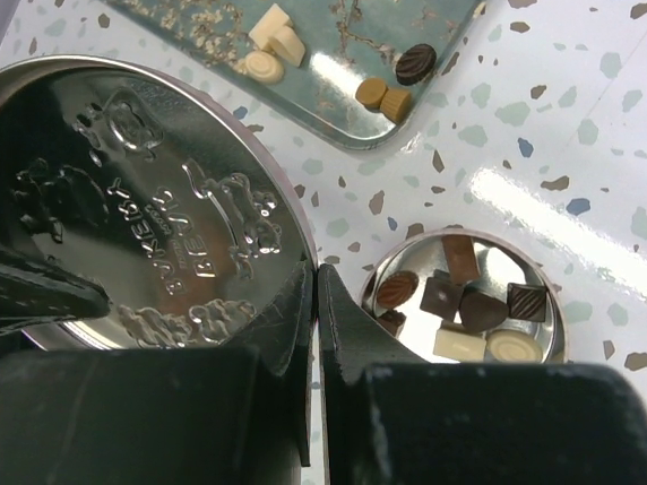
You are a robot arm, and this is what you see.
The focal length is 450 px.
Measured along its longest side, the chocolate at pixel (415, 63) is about 3.4 centimeters.
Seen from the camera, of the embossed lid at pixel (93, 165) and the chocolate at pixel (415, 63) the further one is the chocolate.
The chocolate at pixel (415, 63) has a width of 2.4 centimeters.
